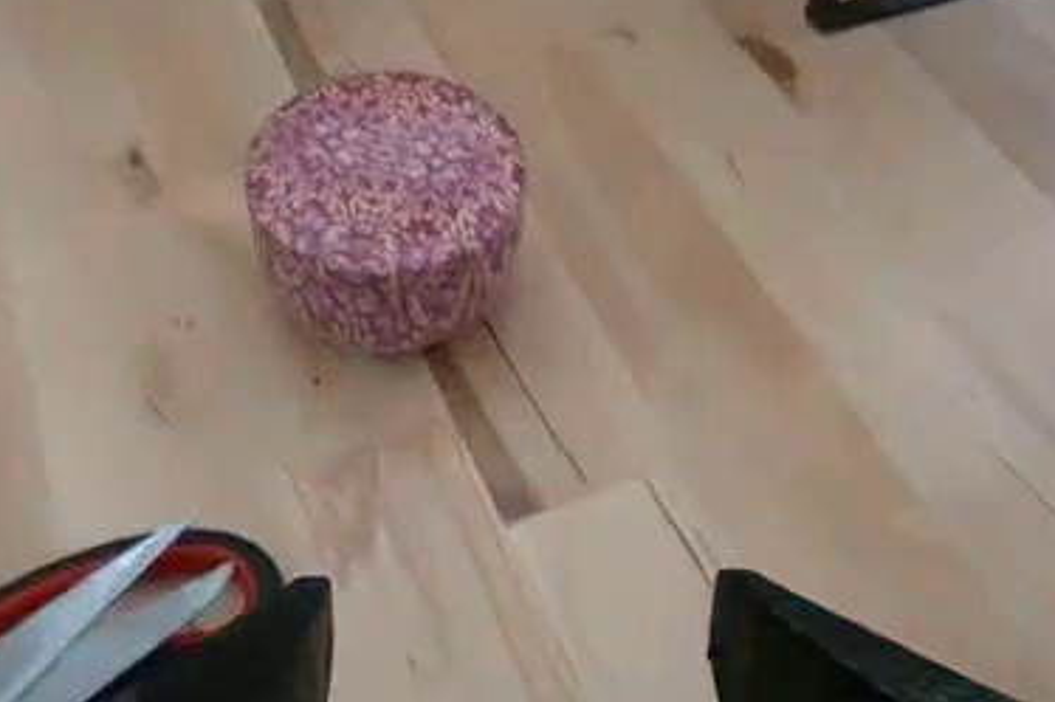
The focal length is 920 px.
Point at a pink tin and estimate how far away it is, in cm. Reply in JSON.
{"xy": [382, 207], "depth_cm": 19.1}
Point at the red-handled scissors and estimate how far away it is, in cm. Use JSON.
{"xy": [63, 630], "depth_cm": 17.2}
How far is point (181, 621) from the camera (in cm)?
17.4
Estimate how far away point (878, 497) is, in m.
0.20
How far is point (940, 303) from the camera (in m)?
0.23
